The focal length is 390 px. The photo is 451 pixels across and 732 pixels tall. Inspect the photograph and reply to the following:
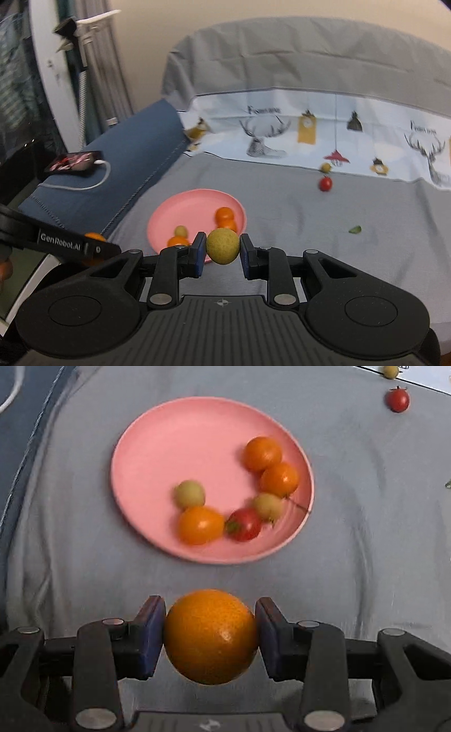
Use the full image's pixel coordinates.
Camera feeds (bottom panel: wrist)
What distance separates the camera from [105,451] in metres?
0.373

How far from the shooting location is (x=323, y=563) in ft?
1.227

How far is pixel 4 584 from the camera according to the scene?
0.286 m

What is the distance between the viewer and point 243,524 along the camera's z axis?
1.155 ft

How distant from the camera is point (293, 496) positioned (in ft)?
1.272

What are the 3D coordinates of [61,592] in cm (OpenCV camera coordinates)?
(-13.7, 3.8, 30.5)

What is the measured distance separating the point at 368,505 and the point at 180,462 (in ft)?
0.695

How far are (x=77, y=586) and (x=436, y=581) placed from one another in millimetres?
363

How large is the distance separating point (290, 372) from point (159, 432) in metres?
0.227

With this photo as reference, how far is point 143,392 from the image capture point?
42.4cm

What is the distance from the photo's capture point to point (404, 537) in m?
0.401

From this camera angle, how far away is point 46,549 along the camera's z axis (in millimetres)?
313

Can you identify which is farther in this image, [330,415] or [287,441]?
[330,415]

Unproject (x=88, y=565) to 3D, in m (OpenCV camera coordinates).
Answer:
(-0.120, 0.016, 0.328)

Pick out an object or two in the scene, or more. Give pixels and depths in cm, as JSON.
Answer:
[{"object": "grey bedspread", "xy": [353, 486], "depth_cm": 42.2}, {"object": "red cherry tomato", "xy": [398, 400], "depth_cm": 48.8}, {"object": "pink plate", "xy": [139, 460], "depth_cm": 37.8}, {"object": "yellow fruit", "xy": [389, 369], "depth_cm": 51.7}, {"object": "orange fruit", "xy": [211, 636], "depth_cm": 12.1}]

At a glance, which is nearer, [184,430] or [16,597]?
[16,597]

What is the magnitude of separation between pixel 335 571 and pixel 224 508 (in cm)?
12.5
